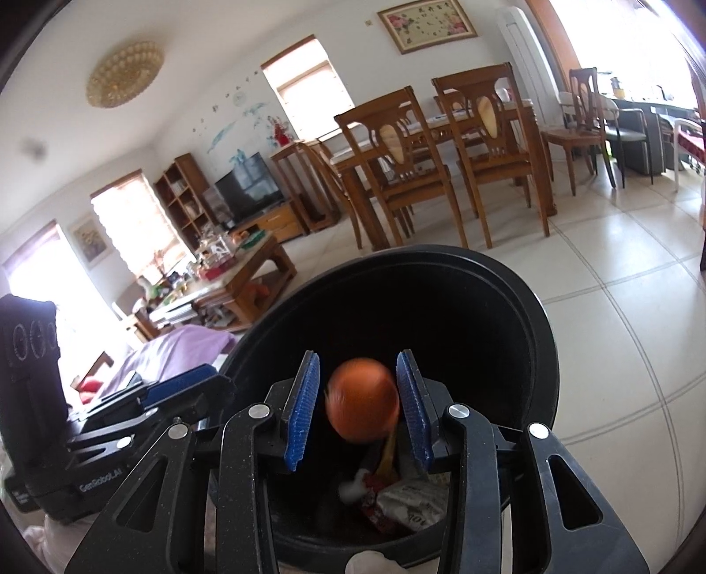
How far back from the lens is the surface at (254,204) (meters)? about 3.35m
please estimate depth for the surface at (265,176)
Measure in meters. about 3.09m
The surface at (222,125) vs the surface at (274,447): how much deeper into the scene is the first (meters)? about 2.91m
Please tell me whether the surface at (347,80) or the surface at (461,236) is farther from the camera. the surface at (347,80)
Find the depth of the surface at (428,216). Measure in meters. about 2.13m
Taking depth into account, what's the distance between the surface at (265,176) and the surface at (254,204) (meters)? about 0.44m
